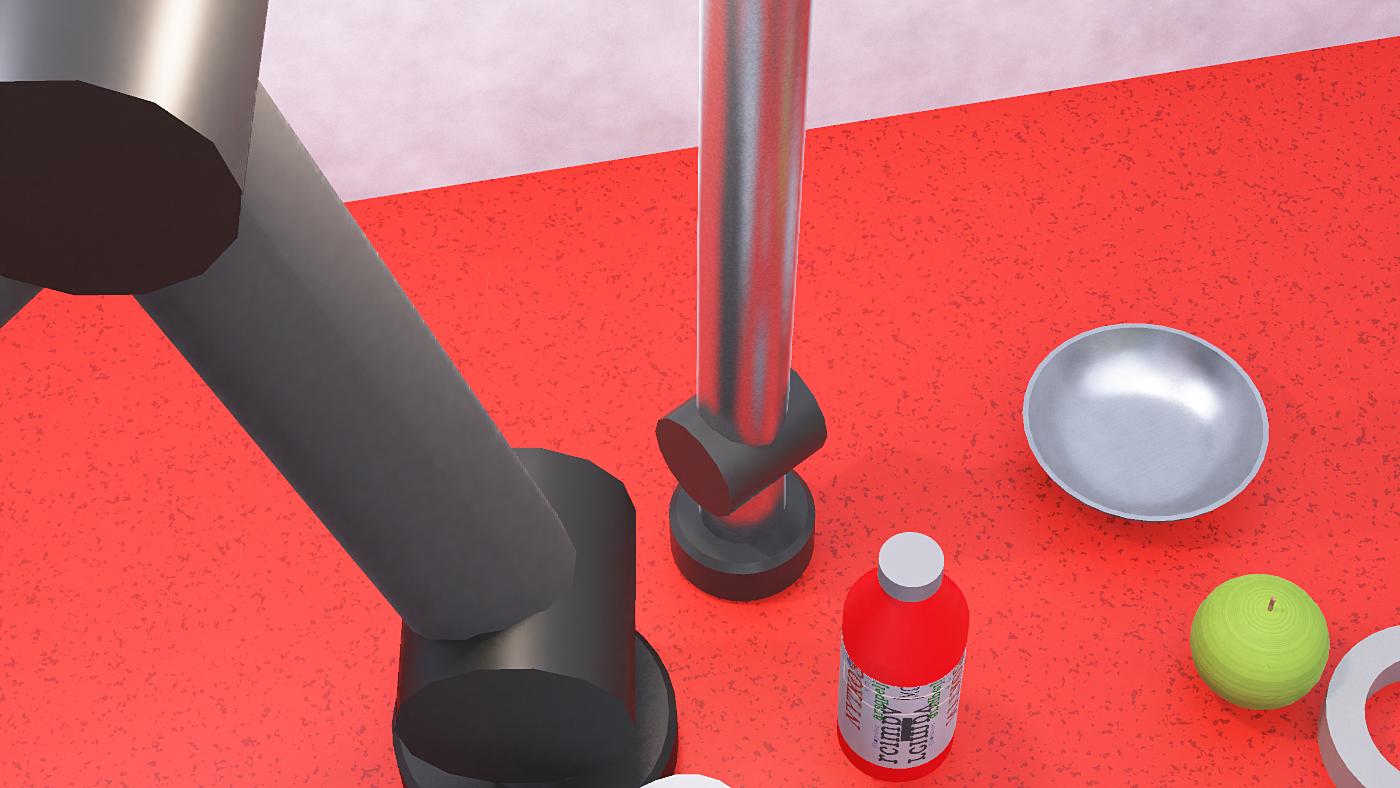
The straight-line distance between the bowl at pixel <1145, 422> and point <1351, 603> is 0.15 m.
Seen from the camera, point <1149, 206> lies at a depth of 1.44 m.
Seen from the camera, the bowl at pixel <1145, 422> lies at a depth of 1.34 m.
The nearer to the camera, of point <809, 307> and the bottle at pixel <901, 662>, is the bottle at pixel <901, 662>.
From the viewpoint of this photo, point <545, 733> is 1.10 m away.
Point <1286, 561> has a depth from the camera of 1.29 m.
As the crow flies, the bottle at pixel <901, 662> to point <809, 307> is 0.33 m.
